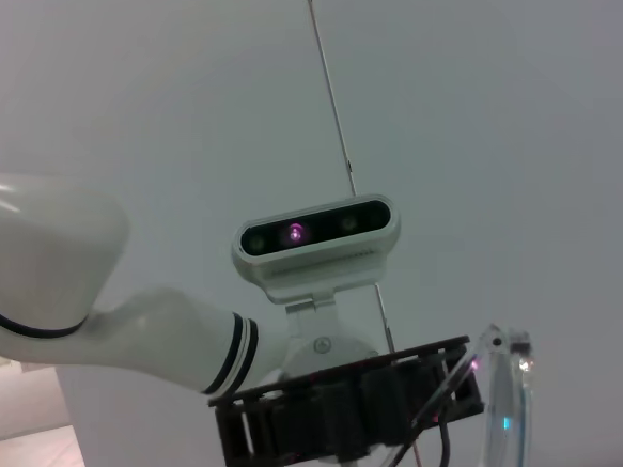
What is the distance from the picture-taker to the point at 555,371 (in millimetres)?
663

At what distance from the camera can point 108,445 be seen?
72.4 centimetres

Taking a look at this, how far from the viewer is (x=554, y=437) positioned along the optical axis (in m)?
0.671

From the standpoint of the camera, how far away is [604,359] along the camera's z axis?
657 mm

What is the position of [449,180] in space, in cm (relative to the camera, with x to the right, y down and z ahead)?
(13.8, -5.4, 64.5)

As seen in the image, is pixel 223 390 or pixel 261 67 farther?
pixel 261 67

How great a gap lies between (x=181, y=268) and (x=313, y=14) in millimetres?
290

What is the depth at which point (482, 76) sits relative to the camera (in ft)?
2.065

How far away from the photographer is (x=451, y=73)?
631 millimetres

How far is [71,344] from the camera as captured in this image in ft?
1.403

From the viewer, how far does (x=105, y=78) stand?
66.1cm

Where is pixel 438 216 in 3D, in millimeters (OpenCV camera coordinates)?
(129, -17, 651)

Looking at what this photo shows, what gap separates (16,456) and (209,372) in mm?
3320

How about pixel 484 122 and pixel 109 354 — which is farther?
pixel 484 122

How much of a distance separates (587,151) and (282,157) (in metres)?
0.300

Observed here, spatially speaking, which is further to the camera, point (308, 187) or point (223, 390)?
point (308, 187)

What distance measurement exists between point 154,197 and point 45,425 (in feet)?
10.805

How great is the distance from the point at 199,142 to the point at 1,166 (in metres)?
0.207

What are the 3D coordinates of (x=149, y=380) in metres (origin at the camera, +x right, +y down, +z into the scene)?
(-0.177, 0.161, 0.712)

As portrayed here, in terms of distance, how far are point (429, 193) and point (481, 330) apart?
15.2 centimetres

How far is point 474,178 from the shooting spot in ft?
2.110
